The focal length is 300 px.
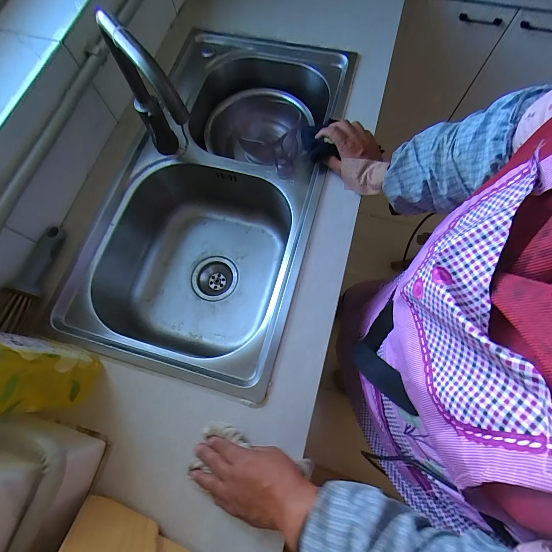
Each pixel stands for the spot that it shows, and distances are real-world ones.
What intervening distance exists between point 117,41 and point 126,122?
259 millimetres

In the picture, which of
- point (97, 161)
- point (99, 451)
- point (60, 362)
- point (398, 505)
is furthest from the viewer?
point (97, 161)

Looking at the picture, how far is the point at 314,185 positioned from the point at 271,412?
40.3cm

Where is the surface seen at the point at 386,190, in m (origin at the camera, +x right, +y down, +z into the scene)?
(0.173, -0.133, 0.461)

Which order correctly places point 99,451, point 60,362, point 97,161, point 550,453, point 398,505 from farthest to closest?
point 97,161, point 99,451, point 60,362, point 398,505, point 550,453

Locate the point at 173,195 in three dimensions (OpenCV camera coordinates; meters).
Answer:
(-0.225, -0.176, 0.649)

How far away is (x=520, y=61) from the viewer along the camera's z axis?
879 mm

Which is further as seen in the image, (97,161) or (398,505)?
(97,161)

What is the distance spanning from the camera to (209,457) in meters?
0.402

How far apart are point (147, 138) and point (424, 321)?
1.978 feet

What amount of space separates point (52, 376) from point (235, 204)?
460mm

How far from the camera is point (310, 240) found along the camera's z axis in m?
0.523

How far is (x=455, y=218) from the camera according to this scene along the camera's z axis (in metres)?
0.290

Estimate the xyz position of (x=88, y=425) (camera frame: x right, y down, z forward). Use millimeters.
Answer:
(-281, 225, 443)

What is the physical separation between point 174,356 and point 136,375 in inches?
2.47

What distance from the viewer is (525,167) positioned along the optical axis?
228 millimetres

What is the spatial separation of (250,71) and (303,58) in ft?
0.480

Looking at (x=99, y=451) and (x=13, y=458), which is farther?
(x=99, y=451)

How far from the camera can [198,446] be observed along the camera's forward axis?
421 mm

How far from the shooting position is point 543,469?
0.139 m

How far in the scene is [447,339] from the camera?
22.2cm

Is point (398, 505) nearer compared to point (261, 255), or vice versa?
point (398, 505)

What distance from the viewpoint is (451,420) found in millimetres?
204
